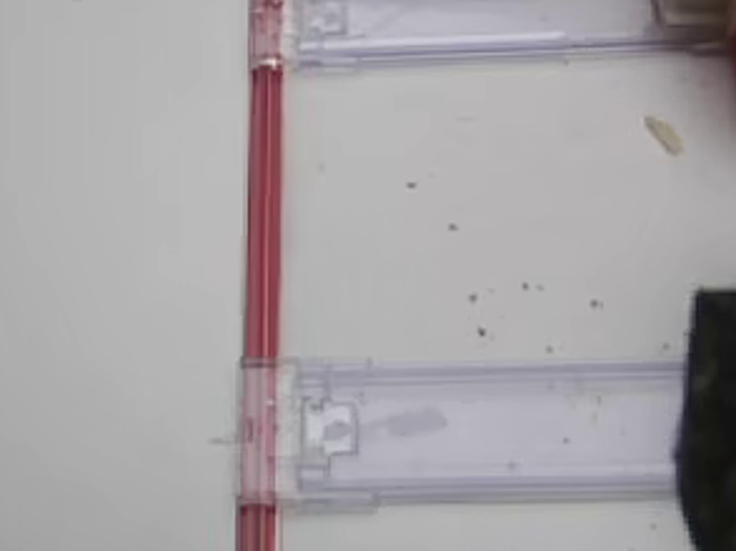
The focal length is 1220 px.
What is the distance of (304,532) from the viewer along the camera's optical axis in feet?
1.089

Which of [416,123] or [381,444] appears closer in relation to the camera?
[381,444]

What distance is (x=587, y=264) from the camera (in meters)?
0.363

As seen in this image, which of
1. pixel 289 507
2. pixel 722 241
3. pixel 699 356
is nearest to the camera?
pixel 699 356

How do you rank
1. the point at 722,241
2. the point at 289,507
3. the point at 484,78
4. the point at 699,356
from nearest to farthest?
the point at 699,356
the point at 289,507
the point at 722,241
the point at 484,78

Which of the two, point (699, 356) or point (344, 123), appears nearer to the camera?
point (699, 356)

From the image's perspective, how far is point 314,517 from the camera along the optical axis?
33.4cm

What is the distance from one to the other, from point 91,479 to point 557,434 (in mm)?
125

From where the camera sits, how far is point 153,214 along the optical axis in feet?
1.223

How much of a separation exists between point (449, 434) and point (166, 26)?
165 mm

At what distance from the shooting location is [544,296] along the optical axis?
1.178 feet

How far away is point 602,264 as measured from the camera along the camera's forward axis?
1.190 feet

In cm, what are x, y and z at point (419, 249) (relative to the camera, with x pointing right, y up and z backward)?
(1.5, 0.8, -36.6)

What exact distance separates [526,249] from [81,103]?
149 mm

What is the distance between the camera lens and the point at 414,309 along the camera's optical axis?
0.358 m

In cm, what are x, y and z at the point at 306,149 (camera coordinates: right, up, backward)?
(-1.9, 3.9, -38.2)

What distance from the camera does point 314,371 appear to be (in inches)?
13.77

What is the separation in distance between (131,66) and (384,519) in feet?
0.548

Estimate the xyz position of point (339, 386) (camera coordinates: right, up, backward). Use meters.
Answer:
(-0.008, -0.030, -0.348)

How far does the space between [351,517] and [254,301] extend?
6.7 centimetres

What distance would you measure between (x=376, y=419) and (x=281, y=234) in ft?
0.207

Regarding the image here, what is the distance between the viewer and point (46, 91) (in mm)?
393

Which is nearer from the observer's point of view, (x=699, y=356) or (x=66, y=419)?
(x=699, y=356)
